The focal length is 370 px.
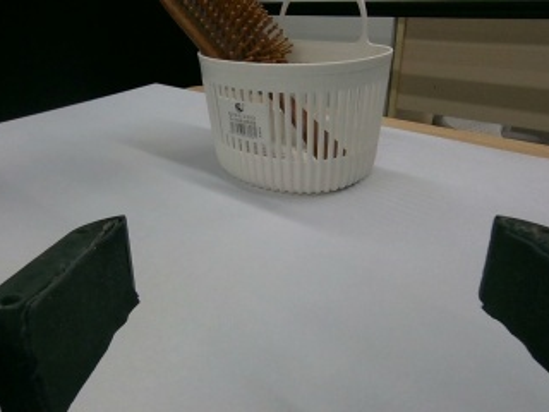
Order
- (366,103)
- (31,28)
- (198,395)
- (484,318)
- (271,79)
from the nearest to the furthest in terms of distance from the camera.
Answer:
(198,395) < (484,318) < (271,79) < (366,103) < (31,28)

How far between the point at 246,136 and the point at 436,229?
152 mm

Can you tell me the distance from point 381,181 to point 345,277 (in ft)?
0.423

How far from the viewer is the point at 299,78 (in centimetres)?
24.6

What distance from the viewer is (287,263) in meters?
0.228

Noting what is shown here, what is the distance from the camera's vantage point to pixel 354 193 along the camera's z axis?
301mm

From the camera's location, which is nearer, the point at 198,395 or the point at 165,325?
the point at 198,395

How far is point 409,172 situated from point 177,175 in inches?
8.16

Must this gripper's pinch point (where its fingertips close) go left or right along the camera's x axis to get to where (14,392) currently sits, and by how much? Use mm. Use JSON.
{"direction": "left", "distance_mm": 50}

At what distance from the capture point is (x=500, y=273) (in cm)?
8.7

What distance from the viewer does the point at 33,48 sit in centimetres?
80.6

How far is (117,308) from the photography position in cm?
8.3

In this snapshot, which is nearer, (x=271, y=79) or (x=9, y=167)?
(x=271, y=79)

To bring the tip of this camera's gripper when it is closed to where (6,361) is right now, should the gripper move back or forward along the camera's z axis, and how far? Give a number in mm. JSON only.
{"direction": "back", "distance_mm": 55}

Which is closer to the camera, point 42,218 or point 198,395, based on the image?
point 198,395

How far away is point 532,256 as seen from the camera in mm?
78

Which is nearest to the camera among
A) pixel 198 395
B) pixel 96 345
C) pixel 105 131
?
pixel 96 345

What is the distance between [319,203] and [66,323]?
0.236 m

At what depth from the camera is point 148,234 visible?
0.849 feet

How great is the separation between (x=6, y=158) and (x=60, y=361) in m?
0.417

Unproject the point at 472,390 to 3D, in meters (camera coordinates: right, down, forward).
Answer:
(0.082, 0.076, 0.153)

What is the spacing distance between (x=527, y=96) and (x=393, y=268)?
50.94 inches

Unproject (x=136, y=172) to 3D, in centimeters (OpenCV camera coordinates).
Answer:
(-12.9, -3.1, 34.9)

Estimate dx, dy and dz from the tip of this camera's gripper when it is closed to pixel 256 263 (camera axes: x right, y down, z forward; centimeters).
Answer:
(-1.9, 2.9, 11.6)

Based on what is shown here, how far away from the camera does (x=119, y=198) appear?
12.04 inches

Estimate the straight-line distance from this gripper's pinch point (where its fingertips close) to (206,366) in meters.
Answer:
0.094

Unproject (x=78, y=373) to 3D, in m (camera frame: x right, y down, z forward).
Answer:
(-0.037, 0.031, 0.069)
